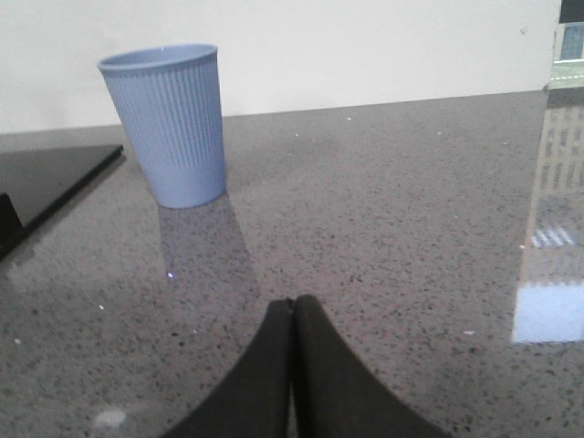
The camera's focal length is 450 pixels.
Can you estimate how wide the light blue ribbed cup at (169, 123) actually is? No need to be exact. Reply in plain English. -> About 7 cm across.
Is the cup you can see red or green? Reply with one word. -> Blue
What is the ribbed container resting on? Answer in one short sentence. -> The ribbed container is on the speckled countertop.
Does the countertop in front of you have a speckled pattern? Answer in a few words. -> Yes, it's speckled.
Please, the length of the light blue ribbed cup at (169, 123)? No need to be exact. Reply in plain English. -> Estimated 12 cm.
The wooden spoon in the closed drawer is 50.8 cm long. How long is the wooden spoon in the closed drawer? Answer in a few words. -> 50.8 cm long
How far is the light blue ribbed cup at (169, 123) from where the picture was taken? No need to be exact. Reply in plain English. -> Close to 30 cm.
